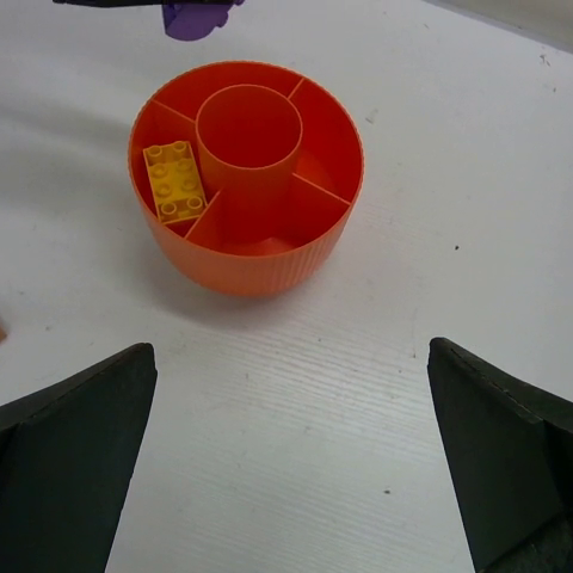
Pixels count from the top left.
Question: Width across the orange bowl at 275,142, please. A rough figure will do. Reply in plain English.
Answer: The breadth of the orange bowl at 275,142 is about 14 centimeters.

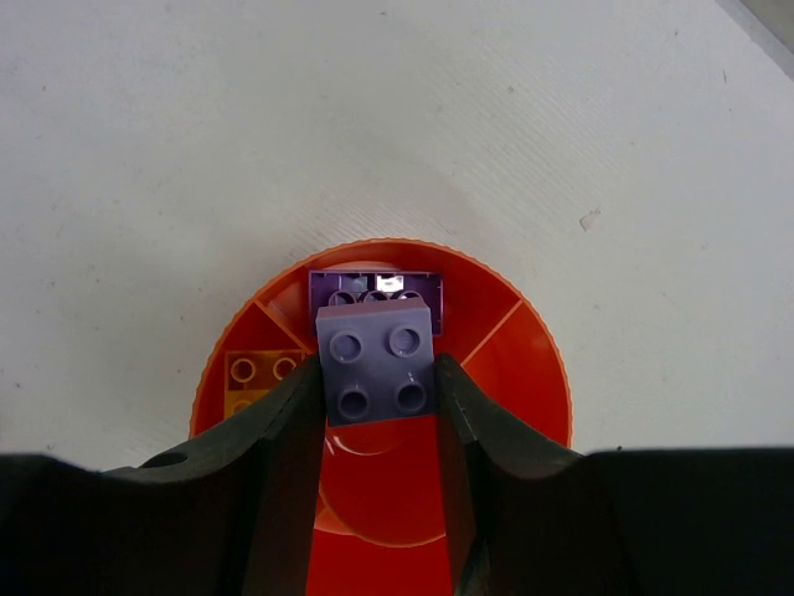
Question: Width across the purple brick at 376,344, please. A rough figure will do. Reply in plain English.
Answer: The breadth of the purple brick at 376,344 is about 3 centimeters.

